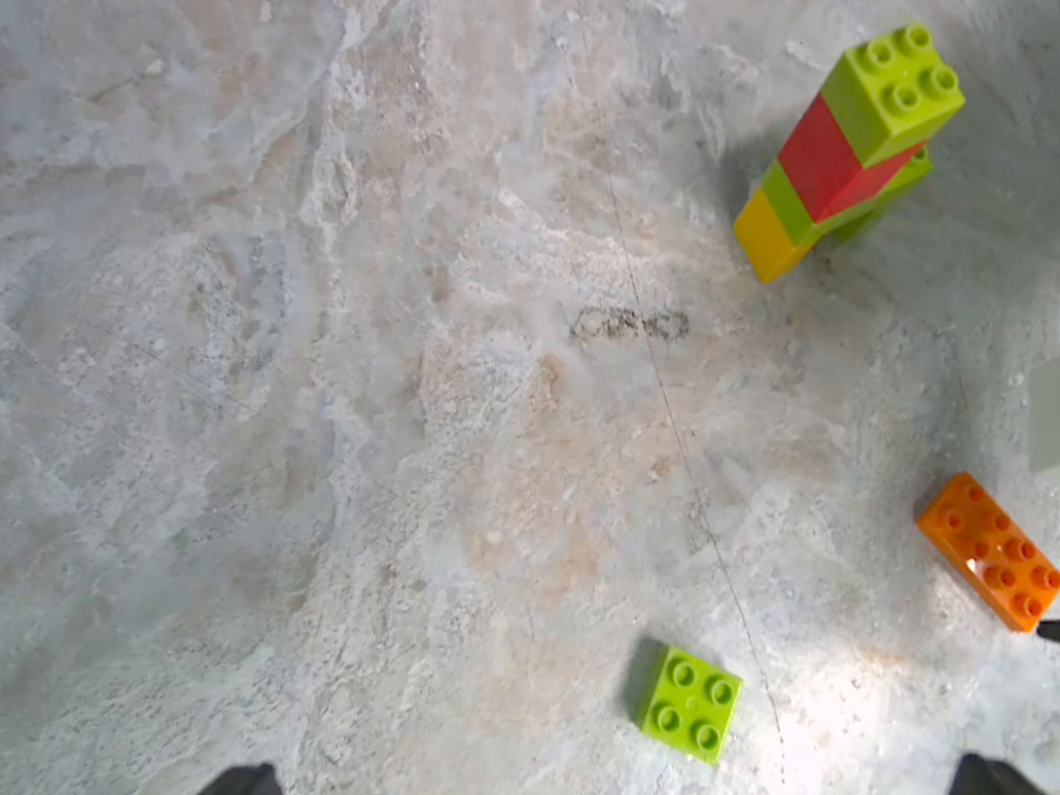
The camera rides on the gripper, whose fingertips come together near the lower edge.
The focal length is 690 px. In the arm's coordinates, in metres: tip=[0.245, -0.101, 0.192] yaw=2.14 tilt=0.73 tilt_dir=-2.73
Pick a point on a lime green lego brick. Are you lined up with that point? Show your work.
Lime green lego brick: pixel (689, 706)
Where the gripper would land, going straight down: (545, 661)
Gap right in the picture ≈ 0.057 m
Gap up in the picture ≈ -0.016 m
Picture right, in the arm's axes = (cos(yaw), sin(yaw)) = (cos(2.14), sin(2.14)) = (-0.539, 0.842)
Picture up, in the arm's axes = (-sin(yaw), cos(yaw)) = (-0.842, -0.539)
Move = gap right × picture right + gap up × picture up = 0.057 × (-0.539, 0.842) + (-0.016) × (-0.842, -0.539) = (-0.017, 0.057) m
Target = tip + move = (0.245, -0.101) + (-0.017, 0.057) = (0.228, -0.044) m
Distance to move = √((-0.017)² + 0.057²) = 0.059 m
Lined up (within 0.02 m)? 0.059 ≥ 0.02, so no
